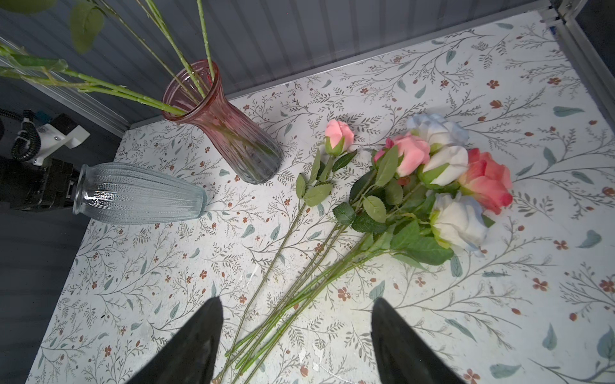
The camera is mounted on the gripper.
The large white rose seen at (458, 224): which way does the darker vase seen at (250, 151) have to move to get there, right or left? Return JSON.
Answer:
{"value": "right"}
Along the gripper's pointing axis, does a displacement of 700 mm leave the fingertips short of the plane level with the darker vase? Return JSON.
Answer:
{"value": false}
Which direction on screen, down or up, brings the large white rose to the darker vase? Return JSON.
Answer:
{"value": "up"}
